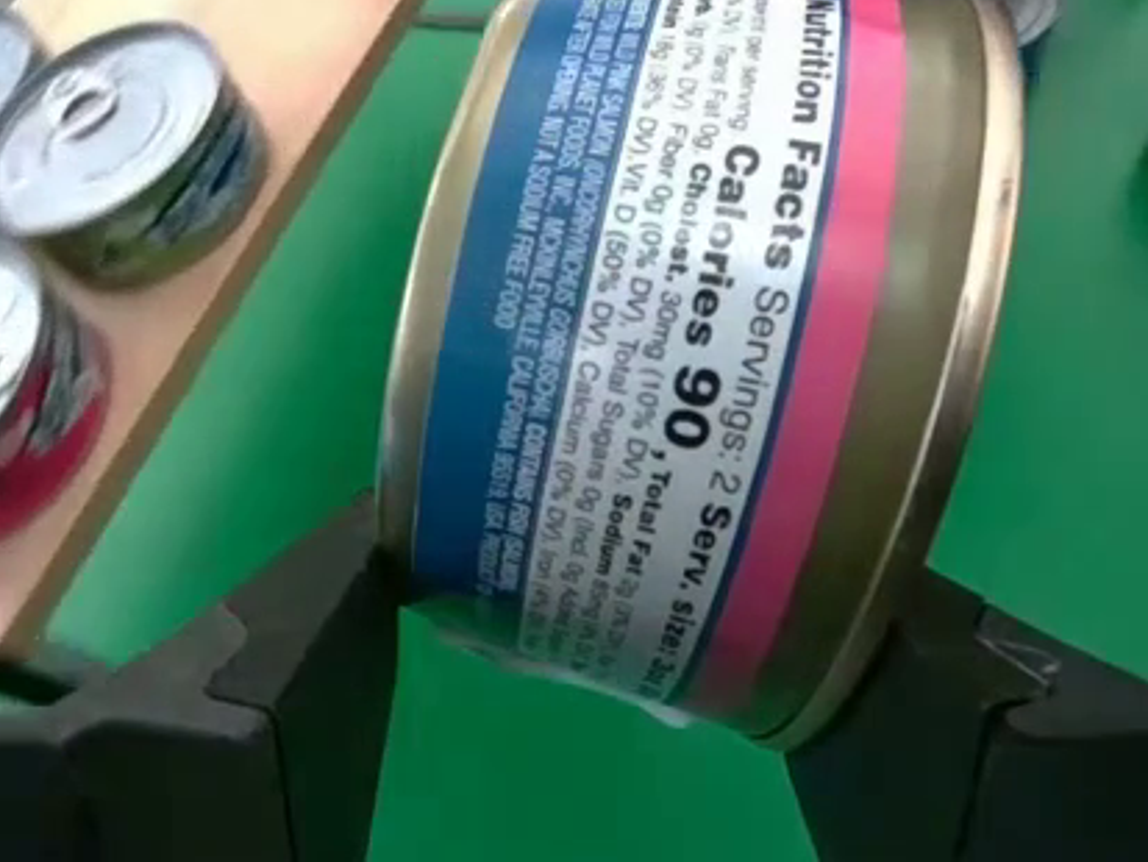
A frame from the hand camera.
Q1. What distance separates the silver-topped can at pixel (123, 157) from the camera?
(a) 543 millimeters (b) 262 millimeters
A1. b

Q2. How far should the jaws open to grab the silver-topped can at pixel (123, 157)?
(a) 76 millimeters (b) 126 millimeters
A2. a

